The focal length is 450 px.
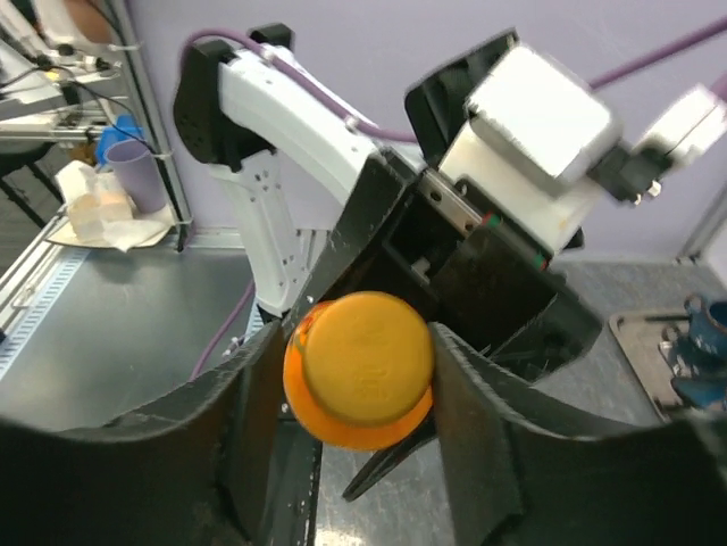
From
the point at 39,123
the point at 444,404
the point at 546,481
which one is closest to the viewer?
the point at 546,481

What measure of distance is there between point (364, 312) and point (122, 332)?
69.0 centimetres

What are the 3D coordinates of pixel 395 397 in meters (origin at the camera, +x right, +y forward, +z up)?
(0.010, 0.127, -0.035)

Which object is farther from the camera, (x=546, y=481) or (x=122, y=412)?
(x=122, y=412)

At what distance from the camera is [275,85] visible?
342 mm

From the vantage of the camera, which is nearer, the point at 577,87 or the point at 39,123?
the point at 577,87

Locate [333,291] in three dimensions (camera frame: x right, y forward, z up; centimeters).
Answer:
(-1.2, 19.8, -0.8)

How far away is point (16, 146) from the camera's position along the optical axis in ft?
4.605

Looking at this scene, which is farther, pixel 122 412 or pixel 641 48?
pixel 641 48

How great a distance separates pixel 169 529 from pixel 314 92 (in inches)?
13.18

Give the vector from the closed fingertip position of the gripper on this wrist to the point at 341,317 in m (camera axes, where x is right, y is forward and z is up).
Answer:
(-0.004, -0.015, 0.008)

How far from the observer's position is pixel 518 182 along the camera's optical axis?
16.9cm

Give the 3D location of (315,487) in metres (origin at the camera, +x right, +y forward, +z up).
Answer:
(-0.056, 0.539, -0.260)

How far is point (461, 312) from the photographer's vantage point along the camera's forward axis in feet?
0.627

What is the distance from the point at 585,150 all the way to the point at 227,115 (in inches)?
12.98

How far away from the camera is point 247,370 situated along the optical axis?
0.103 metres

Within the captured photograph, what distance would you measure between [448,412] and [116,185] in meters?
0.908

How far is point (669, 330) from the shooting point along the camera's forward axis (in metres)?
0.722

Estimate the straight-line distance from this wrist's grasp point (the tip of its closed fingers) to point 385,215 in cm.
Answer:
5.6

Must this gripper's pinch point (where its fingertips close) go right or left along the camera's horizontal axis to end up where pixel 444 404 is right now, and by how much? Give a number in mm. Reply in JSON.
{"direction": "right", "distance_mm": 25}

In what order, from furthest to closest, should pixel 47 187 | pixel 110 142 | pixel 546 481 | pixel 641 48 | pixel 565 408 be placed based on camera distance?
pixel 47 187
pixel 110 142
pixel 641 48
pixel 565 408
pixel 546 481

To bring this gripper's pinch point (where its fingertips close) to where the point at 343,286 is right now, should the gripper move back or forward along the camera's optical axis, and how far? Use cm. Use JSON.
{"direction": "forward", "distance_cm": 5.0}

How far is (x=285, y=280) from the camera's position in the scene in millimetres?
531

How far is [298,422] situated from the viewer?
1.955ft

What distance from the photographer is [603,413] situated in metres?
0.615

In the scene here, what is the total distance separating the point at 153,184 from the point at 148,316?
28.5 centimetres

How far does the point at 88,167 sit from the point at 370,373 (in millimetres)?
924
